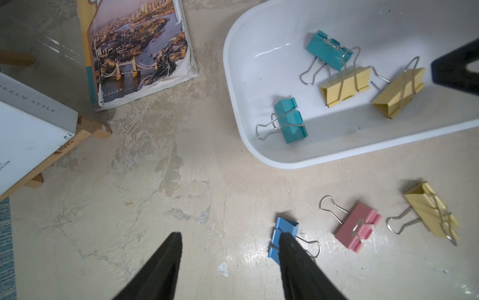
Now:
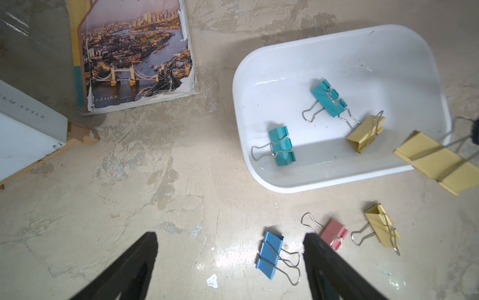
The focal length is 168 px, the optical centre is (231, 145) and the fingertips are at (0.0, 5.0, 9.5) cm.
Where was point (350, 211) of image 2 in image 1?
[383, 193]
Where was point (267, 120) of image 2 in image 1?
[272, 94]
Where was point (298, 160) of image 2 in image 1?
[311, 136]
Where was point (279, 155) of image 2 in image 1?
[284, 130]
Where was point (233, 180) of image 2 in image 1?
[239, 163]
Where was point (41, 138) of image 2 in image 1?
[52, 129]
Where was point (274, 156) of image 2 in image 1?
[282, 133]
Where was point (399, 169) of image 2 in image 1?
[449, 128]
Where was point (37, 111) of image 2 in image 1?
[47, 106]
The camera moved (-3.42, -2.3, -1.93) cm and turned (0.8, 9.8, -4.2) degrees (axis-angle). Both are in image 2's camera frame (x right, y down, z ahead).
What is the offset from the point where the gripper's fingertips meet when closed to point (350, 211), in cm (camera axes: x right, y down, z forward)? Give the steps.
Same point in image 1: (383, 193)
Lens distortion: small
Corrected for the turn = (383, 193) rotated by (-0.8, -9.8, 4.2) degrees = (335, 198)
Parallax in x = 335 - 350 = -15 px
Pixels from centre = 335 - 231 = 104 px
Depth = (focal length · move right - pixels from centre · move ahead) / parallax = (168 · (-3.42) - 104 · (-1.93)) / (-15) = (-574.56 - (-200.72)) / (-15) = -373.84 / (-15) = 24.9 cm
Right of the camera ≈ 17.6 cm
Down from the camera ≈ 9.1 cm
From the fingertips = (right, down, depth) - fingertips = (17.6, 9.1, 24.9) - (0.0, 5.0, 9.5) = (17.6, 4.1, 15.4) cm
Would the fingertips close on that exact spot? no
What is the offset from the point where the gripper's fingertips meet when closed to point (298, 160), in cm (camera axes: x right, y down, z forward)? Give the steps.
Same point in image 1: (311, 136)
Lens distortion: small
Corrected for the turn = (311, 136) rotated by (-0.8, -9.8, 4.2) degrees = (278, 143)
Parallax in x = 278 - 298 = -20 px
Pixels from centre = 278 - 231 = 47 px
Depth = (focal length · move right - pixels from centre · move ahead) / parallax = (168 · (-3.42) - 47 · (-1.93)) / (-20) = (-574.56 - (-90.71)) / (-20) = -483.85 / (-20) = 24.2 cm
Right of the camera ≈ 9.7 cm
Down from the camera ≈ 2.0 cm
From the fingertips = (right, down, depth) - fingertips = (9.7, 2.0, 24.2) - (0.0, 5.0, 9.5) = (9.7, -3.0, 14.7) cm
Would the fingertips close on that exact spot? no
